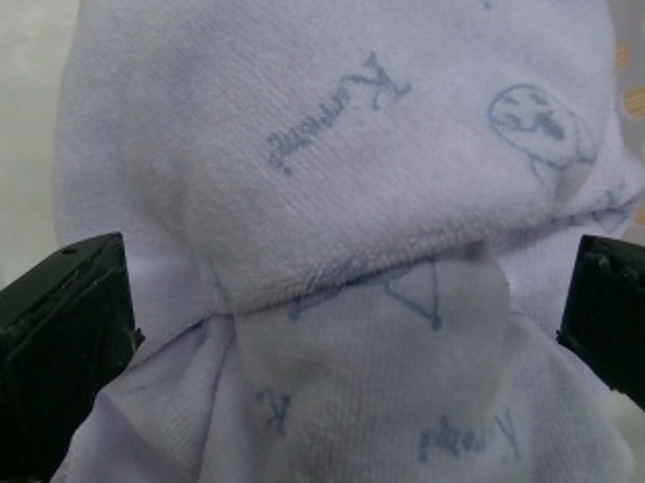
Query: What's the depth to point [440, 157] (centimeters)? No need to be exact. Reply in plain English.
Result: The z-distance from the camera to point [440, 157] is 8 cm.
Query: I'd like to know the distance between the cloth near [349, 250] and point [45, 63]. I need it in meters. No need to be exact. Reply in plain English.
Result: Going straight from the cloth near [349, 250] to point [45, 63] covers 0.14 m.
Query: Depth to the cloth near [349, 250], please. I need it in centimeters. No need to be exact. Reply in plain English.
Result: From the viewpoint of this photo, the cloth near [349, 250] is 7 cm away.
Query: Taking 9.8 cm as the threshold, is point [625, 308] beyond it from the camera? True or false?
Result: False
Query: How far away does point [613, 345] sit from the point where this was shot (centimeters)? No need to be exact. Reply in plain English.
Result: Looking through the camera, point [613, 345] is about 8 cm away.
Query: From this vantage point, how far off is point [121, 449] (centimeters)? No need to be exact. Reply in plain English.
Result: Measured from the camera, point [121, 449] is 10 cm away.
